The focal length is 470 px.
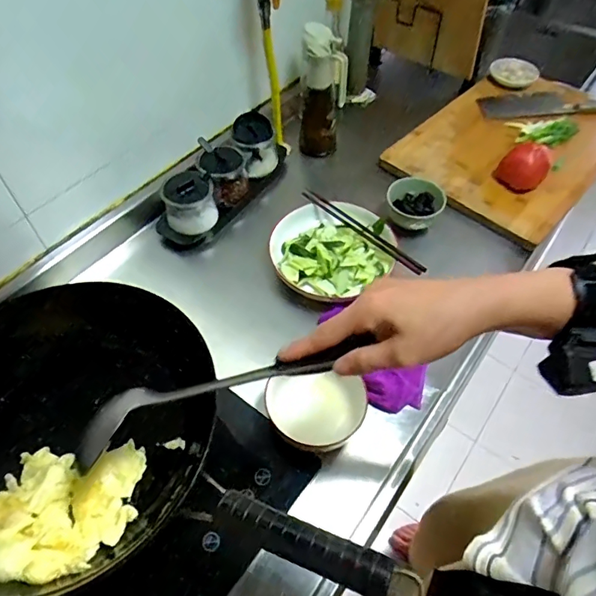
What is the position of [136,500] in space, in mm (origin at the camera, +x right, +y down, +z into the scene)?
(-163, 204, 469)

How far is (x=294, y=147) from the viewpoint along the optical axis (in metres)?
0.928

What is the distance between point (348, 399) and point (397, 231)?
356mm

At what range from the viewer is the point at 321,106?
34.32 inches

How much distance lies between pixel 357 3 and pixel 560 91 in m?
0.464

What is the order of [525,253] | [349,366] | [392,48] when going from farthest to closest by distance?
[392,48], [525,253], [349,366]

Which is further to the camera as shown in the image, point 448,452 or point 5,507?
point 448,452

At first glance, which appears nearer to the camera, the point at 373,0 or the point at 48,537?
the point at 48,537

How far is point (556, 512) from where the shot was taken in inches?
15.90

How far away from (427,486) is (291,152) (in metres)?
0.969

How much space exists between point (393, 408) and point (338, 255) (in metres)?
0.242

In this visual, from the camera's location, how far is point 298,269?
703mm

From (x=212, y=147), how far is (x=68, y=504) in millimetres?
600

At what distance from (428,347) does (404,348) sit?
0.057 ft

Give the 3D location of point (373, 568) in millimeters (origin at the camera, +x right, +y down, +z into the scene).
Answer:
(55, 196, 337)

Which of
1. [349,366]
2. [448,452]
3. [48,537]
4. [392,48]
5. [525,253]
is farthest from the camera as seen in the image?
[448,452]

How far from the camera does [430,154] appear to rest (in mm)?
885

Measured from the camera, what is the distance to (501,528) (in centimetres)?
43.8

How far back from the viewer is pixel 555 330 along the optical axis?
13.69 inches

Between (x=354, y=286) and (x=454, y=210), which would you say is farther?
(x=454, y=210)

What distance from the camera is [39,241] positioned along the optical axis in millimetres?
991

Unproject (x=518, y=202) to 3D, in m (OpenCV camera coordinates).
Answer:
(0.378, -0.163, 0.796)

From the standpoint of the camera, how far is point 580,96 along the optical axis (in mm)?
937
